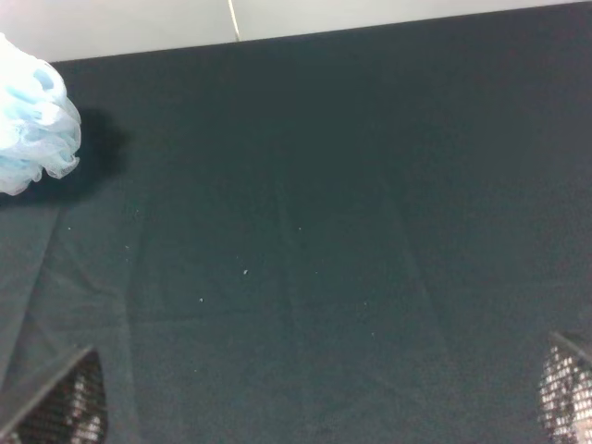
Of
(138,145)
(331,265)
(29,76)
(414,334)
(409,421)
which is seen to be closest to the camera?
(409,421)

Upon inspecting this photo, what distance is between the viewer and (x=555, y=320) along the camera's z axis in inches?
15.57

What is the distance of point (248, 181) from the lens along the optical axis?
20.09 inches

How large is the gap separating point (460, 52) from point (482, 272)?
28.6cm

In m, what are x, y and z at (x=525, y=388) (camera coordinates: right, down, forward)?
(0.147, 0.107, 0.366)

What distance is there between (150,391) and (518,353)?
25.1 centimetres

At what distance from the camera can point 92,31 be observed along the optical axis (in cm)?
64.7

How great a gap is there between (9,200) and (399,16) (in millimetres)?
456

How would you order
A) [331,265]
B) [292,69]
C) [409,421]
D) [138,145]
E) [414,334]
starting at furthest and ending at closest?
[292,69] → [138,145] → [331,265] → [414,334] → [409,421]

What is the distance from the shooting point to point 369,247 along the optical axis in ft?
1.476

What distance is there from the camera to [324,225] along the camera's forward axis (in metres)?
0.469

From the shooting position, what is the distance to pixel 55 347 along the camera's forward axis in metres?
0.418

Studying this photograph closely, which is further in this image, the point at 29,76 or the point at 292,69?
the point at 292,69

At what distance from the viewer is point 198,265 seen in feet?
1.494

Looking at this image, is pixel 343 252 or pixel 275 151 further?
pixel 275 151

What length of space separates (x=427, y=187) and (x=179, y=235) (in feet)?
0.707

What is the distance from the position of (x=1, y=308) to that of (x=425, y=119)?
1.320 feet

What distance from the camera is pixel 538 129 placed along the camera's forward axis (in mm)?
518

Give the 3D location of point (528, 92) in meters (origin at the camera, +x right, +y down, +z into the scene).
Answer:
(0.224, -0.126, 0.552)

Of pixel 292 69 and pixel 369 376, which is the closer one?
pixel 369 376

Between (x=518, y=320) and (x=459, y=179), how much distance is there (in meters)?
0.139

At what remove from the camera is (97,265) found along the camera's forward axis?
46.4 centimetres

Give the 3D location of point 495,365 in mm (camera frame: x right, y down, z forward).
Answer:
(132, 95, 378)
